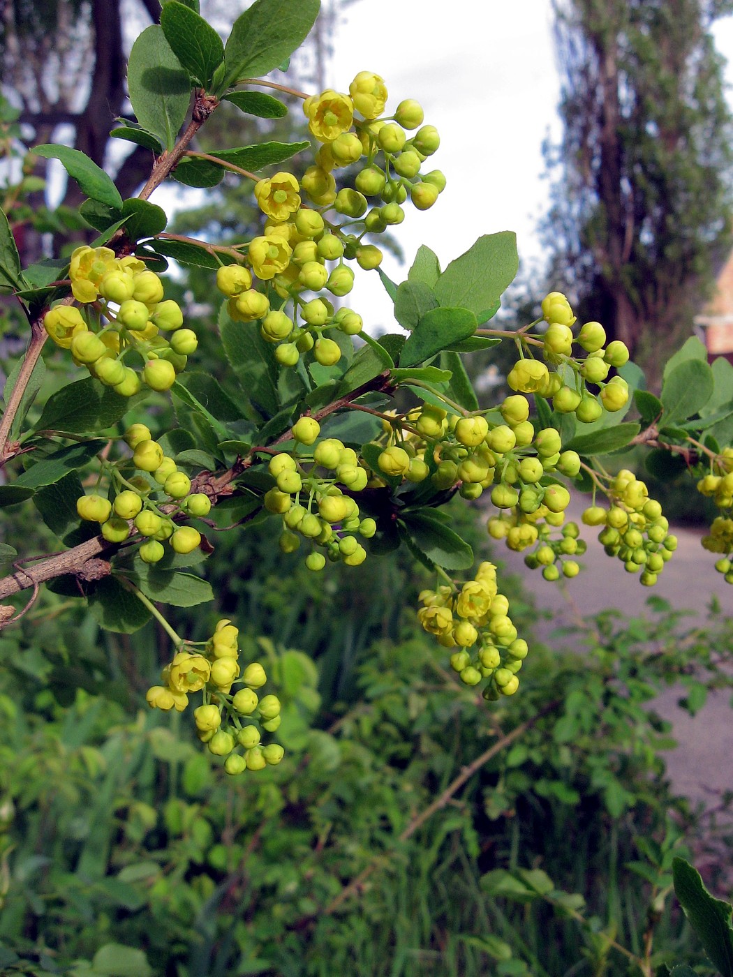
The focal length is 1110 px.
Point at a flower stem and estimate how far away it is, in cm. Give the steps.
Position in the image: (156, 613)
Edge pixels: (126, 580), (181, 644)
Size in the image = sqrt((181 - 126)^2 + (644 - 580)^2) = 84 px
True size ≈ 2.3 cm
Distance = focal length * true size / size in the image = 1110 * 2.3 / 84 = 30.4 cm
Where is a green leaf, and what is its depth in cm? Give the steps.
Position in the image: (237, 158)
Edge pixels: (173, 176), (309, 144)
Size in the image = sqrt((309 - 173)^2 + (176 - 144)^2) = 140 px
True size ≈ 3.8 cm
Distance = focal length * true size / size in the image = 1110 * 3.8 / 140 = 30.1 cm
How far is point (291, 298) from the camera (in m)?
0.289
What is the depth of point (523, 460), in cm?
29.3
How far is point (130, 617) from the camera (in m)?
0.323
